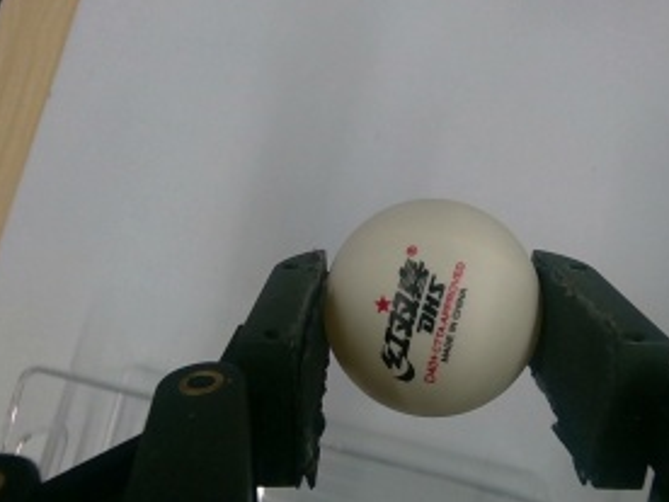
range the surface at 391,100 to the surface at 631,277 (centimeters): 17.5
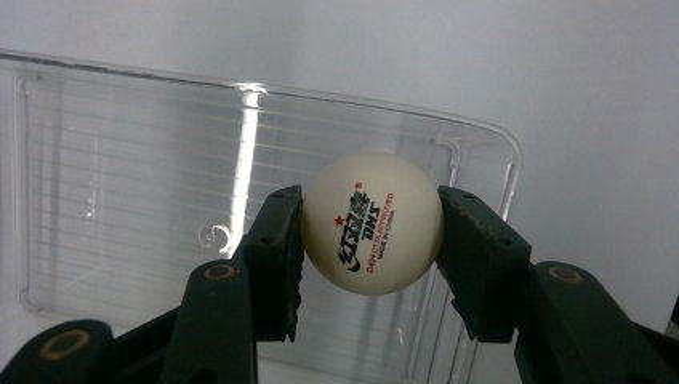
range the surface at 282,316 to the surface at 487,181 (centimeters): 15.0
